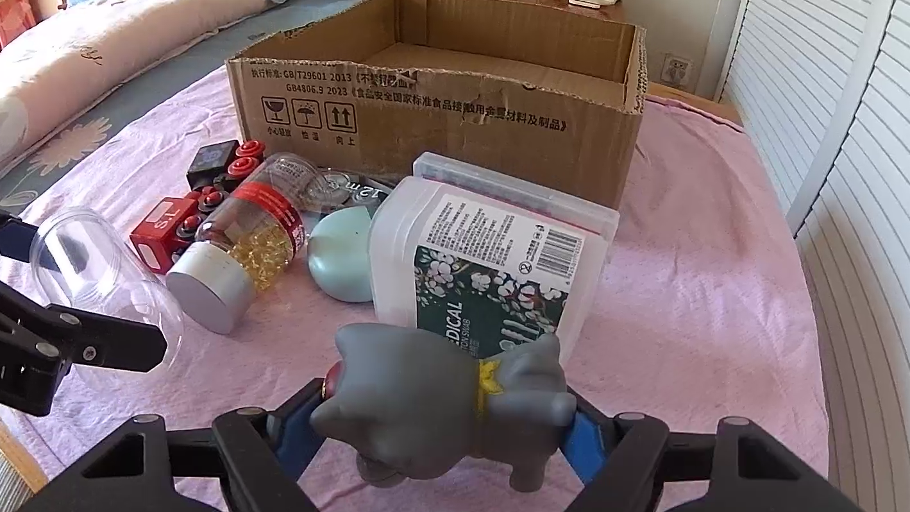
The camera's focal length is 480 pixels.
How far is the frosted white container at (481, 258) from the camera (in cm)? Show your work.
Real size: about 8.2 cm
Edges: (372, 226), (593, 298)
Size in the image = sqrt((593 - 372)^2 + (298 - 226)^2) = 232 px
Depth = focal length * real size / size in the image = 480 * 8.2 / 232 = 17.0 cm
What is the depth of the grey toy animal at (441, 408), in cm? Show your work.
Real size: about 6.3 cm
Edges: (323, 401), (572, 417)
Size in the image = sqrt((572 - 323)^2 + (417 - 401)^2) = 250 px
Depth = focal length * real size / size in the image = 480 * 6.3 / 250 = 12.1 cm
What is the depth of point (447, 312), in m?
0.18
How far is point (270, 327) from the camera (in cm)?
21.1
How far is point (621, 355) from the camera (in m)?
0.21
